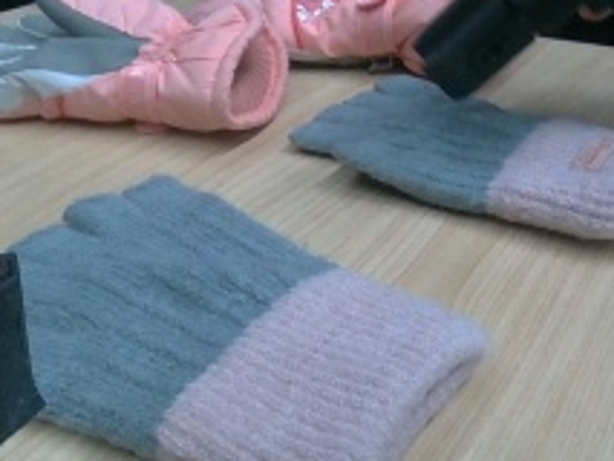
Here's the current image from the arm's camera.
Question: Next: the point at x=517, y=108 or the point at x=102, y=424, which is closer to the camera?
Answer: point at x=102, y=424

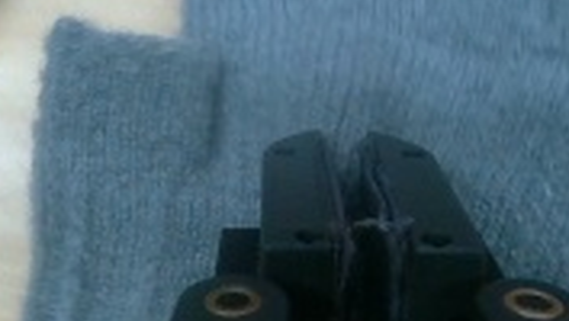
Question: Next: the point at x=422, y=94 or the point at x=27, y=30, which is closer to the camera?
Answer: point at x=422, y=94

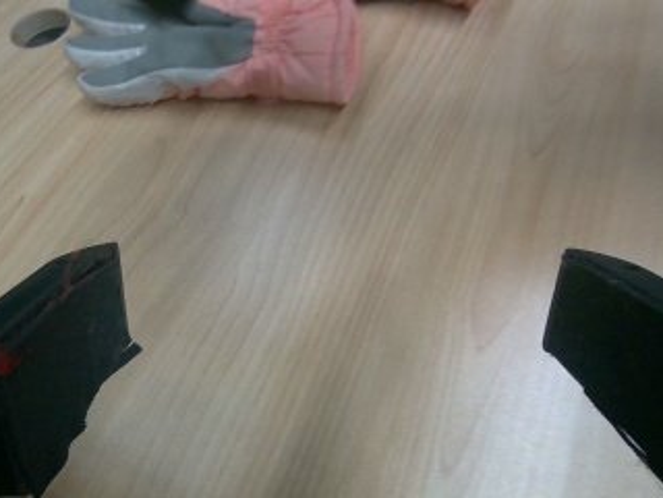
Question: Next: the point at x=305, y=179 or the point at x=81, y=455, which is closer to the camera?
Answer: point at x=81, y=455

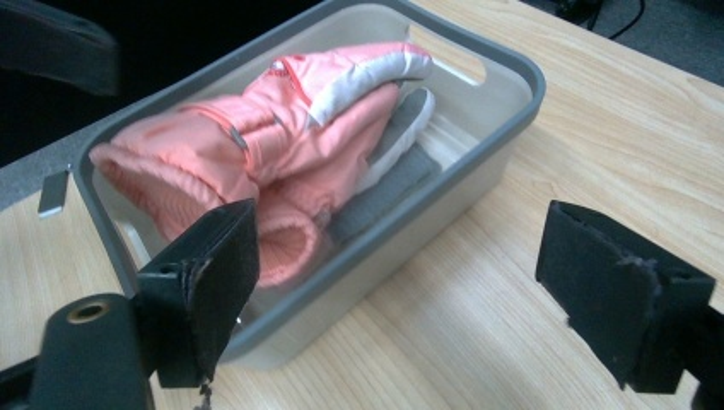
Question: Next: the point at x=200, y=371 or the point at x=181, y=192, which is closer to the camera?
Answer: point at x=200, y=371

